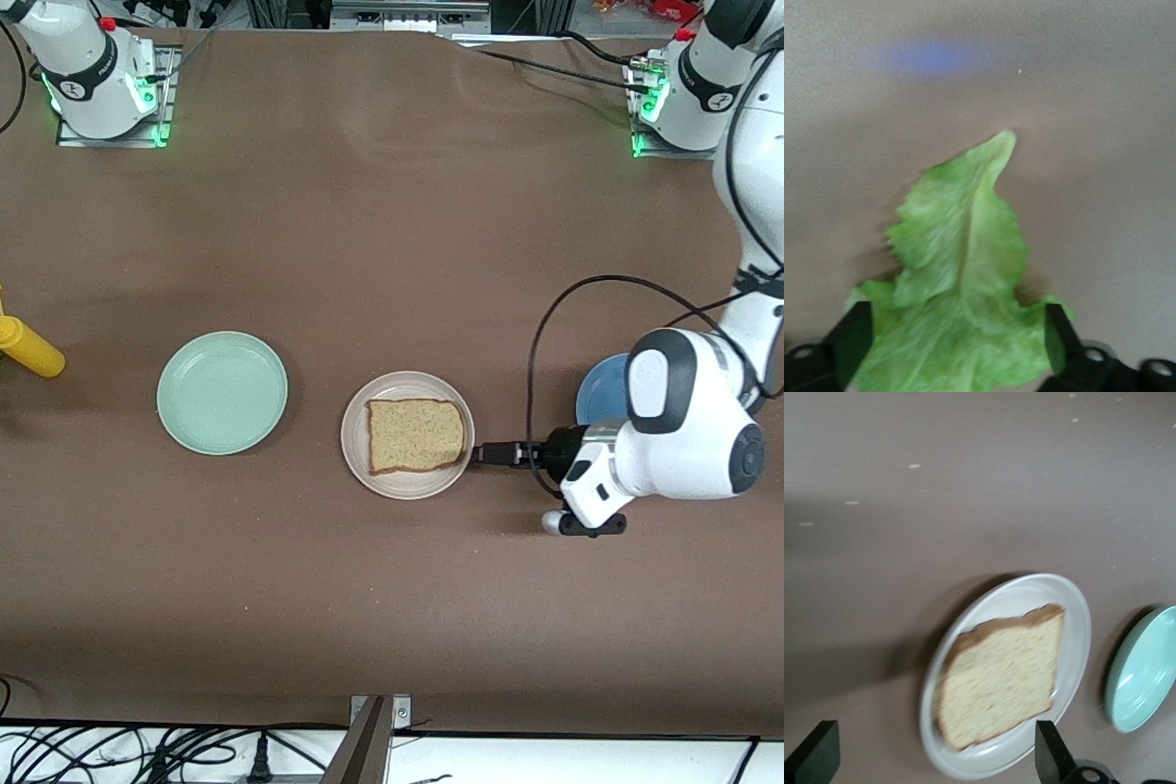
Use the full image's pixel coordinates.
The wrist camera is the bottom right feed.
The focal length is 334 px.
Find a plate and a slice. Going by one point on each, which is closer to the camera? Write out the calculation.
Plate: at (1072, 649), depth: about 35.5 cm
Slice: at (1004, 676), depth: about 29.9 cm
Compare the depths: 29.9 < 35.5
Answer: slice
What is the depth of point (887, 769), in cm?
27.9
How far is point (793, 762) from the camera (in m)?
0.12
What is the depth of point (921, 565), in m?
0.24
